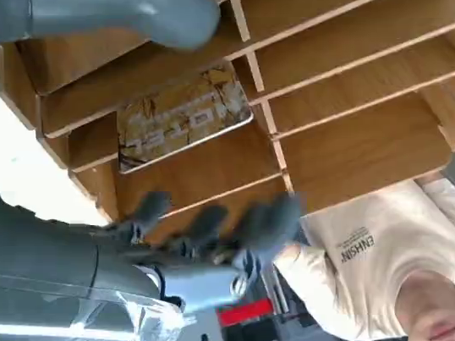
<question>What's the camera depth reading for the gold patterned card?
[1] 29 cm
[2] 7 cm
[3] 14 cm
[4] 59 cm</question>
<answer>[3] 14 cm</answer>
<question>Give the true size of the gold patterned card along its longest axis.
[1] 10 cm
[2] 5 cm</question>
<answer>[2] 5 cm</answer>
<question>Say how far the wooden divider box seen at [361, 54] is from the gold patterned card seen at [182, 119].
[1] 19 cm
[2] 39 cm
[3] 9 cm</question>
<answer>[3] 9 cm</answer>
